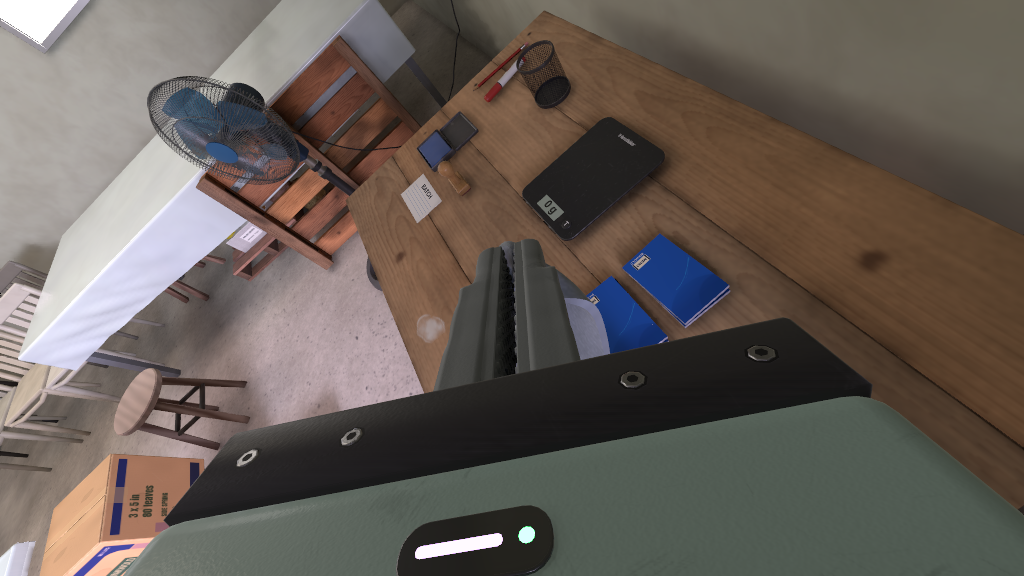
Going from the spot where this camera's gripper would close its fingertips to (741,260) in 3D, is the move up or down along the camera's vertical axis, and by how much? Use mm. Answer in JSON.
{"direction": "up", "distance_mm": 28}

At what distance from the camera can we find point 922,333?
43.3 centimetres

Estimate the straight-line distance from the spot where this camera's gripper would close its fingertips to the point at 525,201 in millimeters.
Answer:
633

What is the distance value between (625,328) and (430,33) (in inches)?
125.37

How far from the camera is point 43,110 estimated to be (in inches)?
112.79

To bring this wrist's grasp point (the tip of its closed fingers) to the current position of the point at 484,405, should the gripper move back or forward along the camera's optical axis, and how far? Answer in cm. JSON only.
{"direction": "back", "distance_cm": 11.5}

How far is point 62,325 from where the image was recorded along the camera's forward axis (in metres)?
2.12

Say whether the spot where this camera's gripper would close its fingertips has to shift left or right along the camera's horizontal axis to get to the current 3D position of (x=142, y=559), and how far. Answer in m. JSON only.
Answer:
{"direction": "left", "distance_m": 0.055}

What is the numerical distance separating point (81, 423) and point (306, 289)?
8.116 ft

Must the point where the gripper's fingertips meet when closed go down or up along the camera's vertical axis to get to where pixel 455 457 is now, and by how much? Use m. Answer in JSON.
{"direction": "down", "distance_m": 0.035}

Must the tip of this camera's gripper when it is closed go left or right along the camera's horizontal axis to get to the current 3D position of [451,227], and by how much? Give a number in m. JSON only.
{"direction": "left", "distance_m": 0.130}

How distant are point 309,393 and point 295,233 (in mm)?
878

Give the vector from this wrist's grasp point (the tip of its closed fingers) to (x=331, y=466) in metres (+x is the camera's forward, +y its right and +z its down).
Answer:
(-0.118, -0.031, 0.039)

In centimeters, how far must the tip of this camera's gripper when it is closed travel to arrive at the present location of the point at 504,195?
66.2

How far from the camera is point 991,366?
0.40 meters

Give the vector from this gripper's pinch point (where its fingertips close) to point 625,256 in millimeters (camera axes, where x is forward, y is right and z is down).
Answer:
(452, 178, -40)

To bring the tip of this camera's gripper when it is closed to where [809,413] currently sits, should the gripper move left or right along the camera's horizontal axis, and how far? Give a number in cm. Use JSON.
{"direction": "right", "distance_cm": 3.8}

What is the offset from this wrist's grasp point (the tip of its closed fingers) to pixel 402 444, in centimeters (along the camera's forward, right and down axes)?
(-11.8, -1.9, 3.6)

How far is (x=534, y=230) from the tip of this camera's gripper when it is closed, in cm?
57.1

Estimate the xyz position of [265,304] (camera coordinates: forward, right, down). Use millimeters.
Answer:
(2552, -1560, 104)
